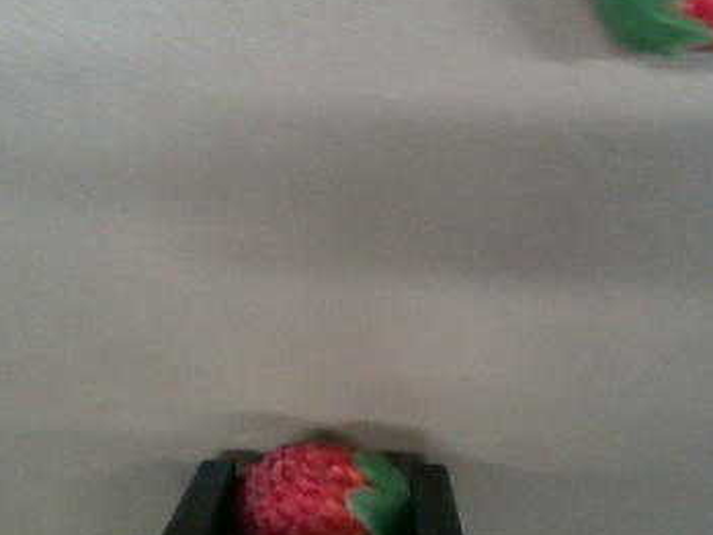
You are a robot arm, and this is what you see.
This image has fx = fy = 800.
what depth is pixel 435,267 at
[centimetres] Return JSON. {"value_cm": 14.9}
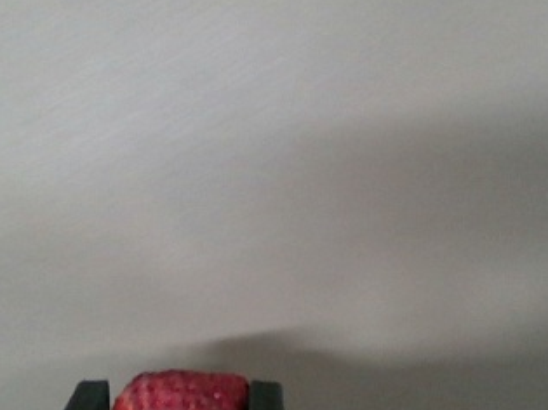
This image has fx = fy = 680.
what depth is pixel 439,193 at
[centimetres] Return JSON. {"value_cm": 17.8}
